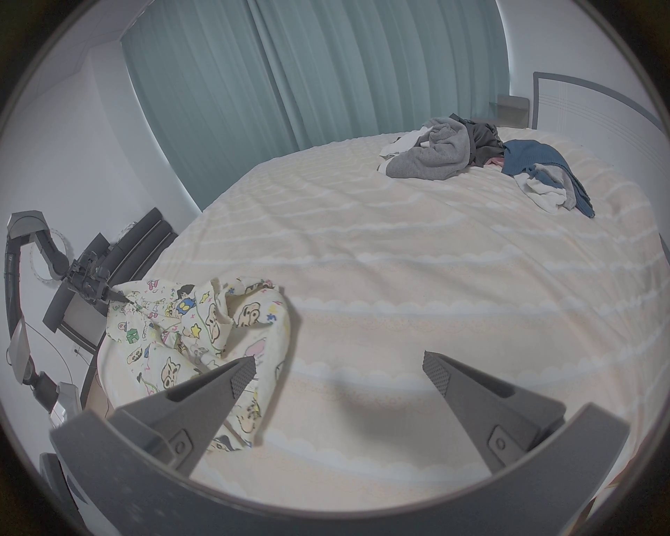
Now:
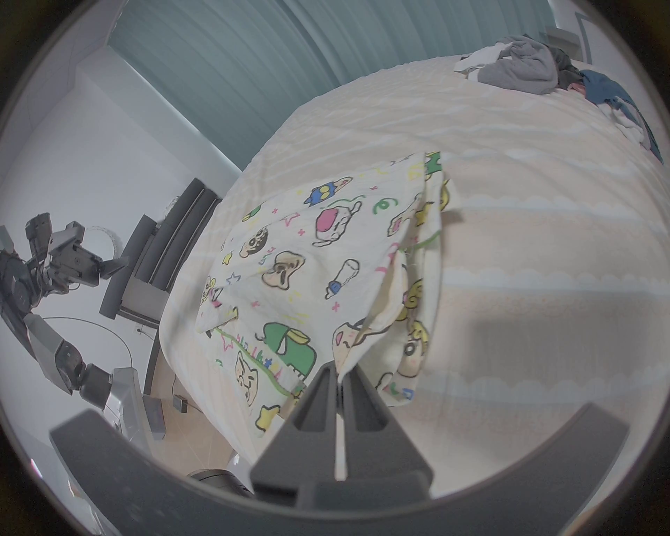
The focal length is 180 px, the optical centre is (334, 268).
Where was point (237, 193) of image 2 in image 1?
[180, 246]
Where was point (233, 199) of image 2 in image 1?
[175, 251]
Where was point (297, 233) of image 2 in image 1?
[190, 314]
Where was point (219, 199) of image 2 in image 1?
[173, 233]
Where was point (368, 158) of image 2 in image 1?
[264, 249]
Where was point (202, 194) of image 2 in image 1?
[158, 226]
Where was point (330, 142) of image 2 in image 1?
[252, 222]
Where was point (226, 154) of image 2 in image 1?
[189, 190]
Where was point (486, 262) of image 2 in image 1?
[294, 353]
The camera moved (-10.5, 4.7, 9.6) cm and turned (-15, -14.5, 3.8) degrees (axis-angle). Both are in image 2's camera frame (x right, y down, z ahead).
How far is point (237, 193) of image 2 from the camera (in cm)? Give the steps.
Match in image 1: (180, 246)
Lens distortion: too large to triangulate
Estimated depth ~ 52.3 cm
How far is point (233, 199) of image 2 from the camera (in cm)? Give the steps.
Match in image 1: (175, 251)
Lens distortion: too large to triangulate
Estimated depth ~ 51.5 cm
